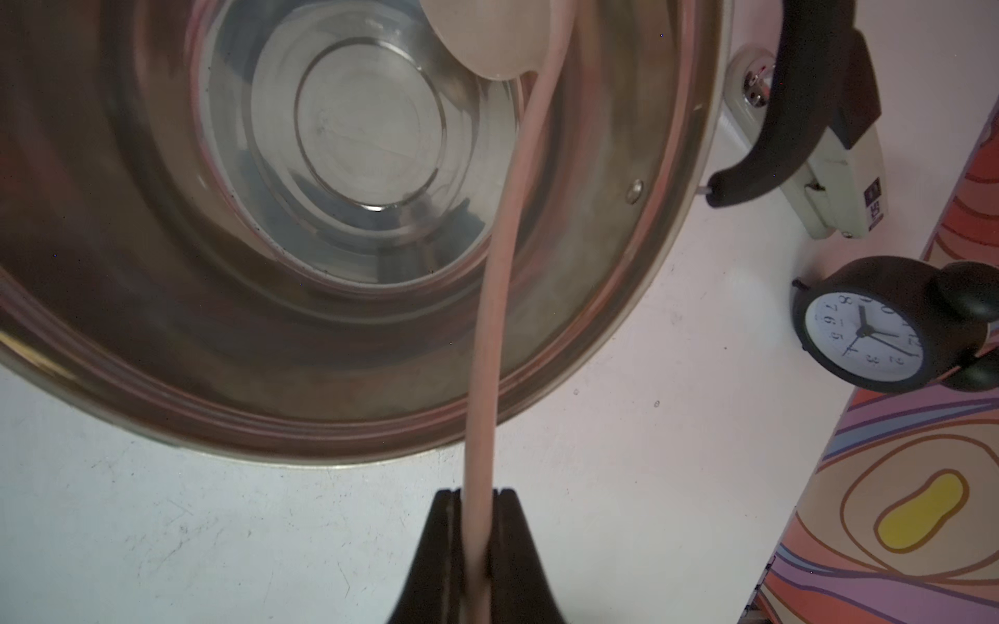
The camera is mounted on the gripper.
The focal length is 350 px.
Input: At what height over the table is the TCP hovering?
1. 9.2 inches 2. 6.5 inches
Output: 2. 6.5 inches
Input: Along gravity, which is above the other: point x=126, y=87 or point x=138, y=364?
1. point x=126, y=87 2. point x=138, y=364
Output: 2. point x=138, y=364
